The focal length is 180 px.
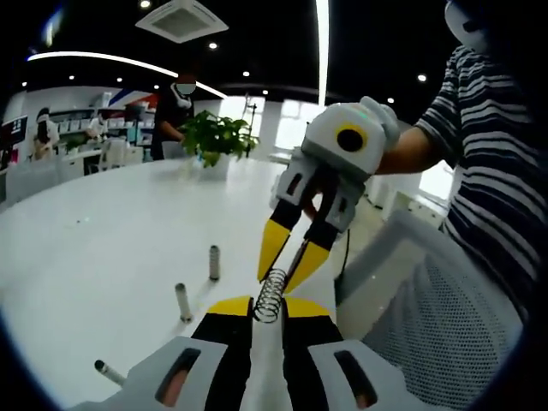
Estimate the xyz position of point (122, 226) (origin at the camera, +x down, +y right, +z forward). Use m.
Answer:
(0.031, -0.340, 0.306)

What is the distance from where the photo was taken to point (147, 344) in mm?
119

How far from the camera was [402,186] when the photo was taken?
3505 mm

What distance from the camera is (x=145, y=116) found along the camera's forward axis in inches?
131.70

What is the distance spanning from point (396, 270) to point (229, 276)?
0.839 feet

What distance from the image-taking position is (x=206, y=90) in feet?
13.69

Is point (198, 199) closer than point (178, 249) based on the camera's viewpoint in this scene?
No

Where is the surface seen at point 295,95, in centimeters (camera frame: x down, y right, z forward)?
(-318.7, 64.3, 417.1)

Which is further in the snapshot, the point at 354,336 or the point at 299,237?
the point at 299,237

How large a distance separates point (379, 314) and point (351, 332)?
51mm

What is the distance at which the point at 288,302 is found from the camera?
96mm

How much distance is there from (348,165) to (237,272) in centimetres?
22.2

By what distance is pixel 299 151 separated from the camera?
17.8 cm

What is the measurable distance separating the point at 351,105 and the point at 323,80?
4009 millimetres

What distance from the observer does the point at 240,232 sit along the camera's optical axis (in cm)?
39.7

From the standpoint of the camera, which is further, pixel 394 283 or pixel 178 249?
pixel 178 249

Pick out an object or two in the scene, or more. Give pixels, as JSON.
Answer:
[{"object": "short-sleeved shirt", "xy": [488, 163]}]

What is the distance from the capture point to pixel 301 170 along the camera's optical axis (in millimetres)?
170
